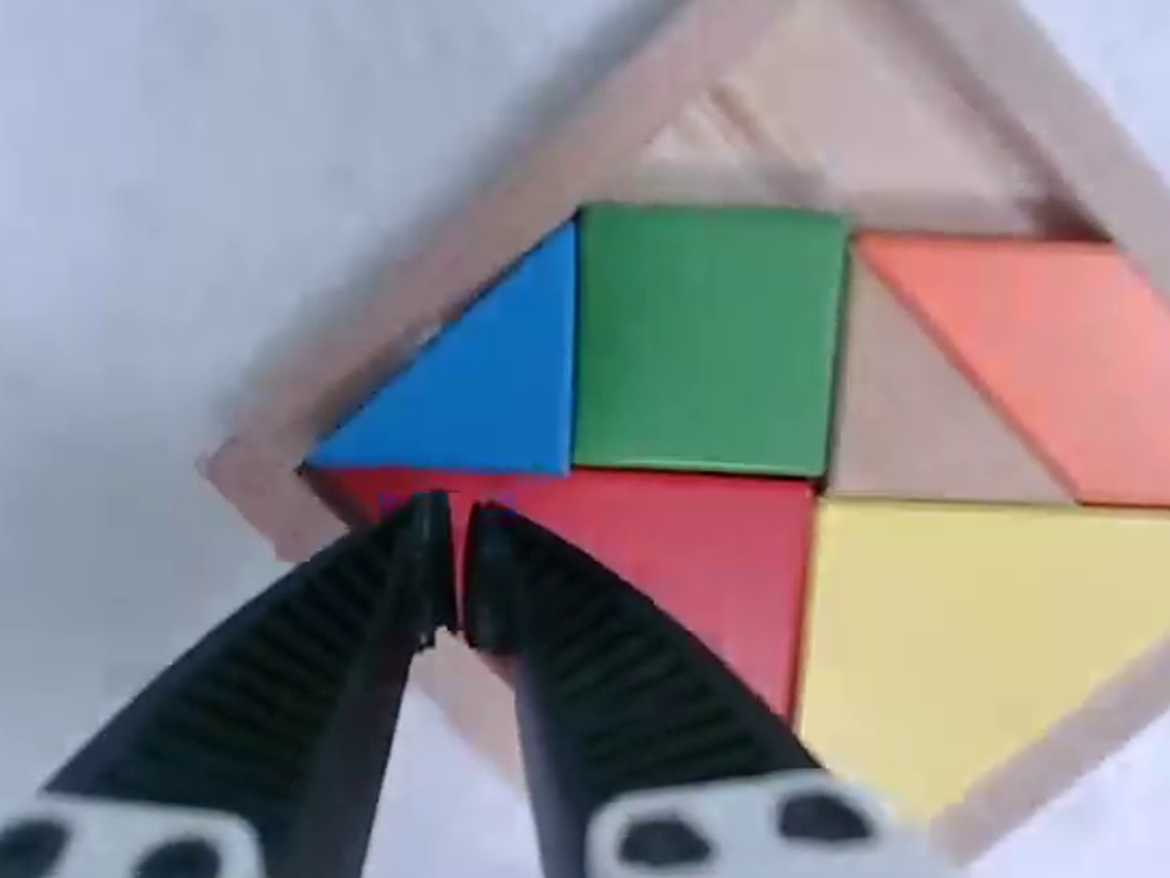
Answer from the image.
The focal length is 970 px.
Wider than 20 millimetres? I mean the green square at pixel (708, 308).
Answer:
yes
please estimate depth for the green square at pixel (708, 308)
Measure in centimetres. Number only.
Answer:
12.6
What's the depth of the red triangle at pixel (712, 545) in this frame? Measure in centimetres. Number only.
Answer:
13.2
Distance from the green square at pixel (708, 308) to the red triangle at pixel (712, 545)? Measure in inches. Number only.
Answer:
1.3
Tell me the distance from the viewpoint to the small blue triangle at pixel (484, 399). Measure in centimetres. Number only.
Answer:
12.9
